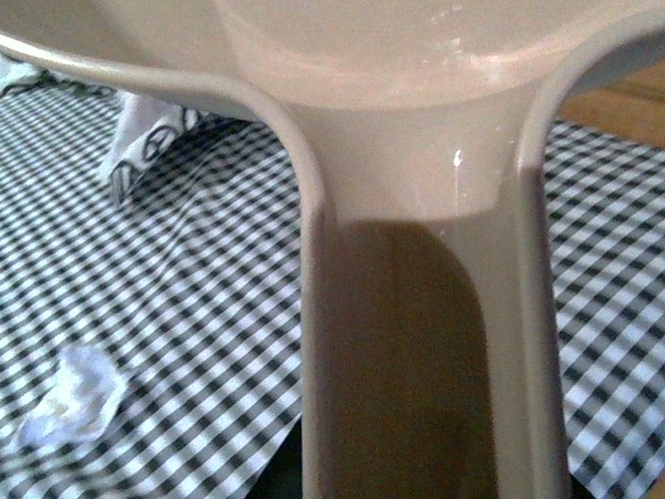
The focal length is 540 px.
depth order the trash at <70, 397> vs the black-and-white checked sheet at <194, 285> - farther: The black-and-white checked sheet
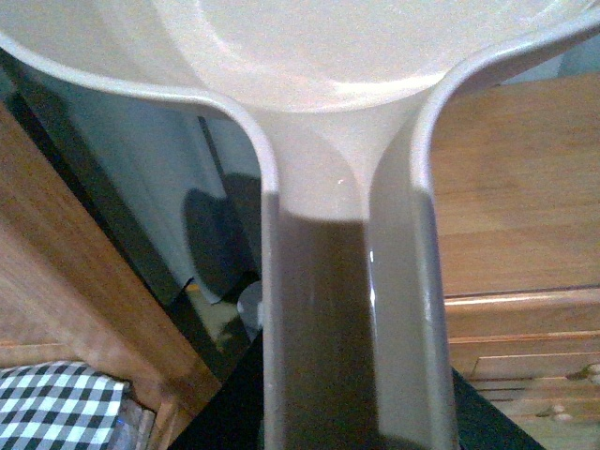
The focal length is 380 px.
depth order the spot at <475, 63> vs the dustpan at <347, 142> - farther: The dustpan at <347, 142>
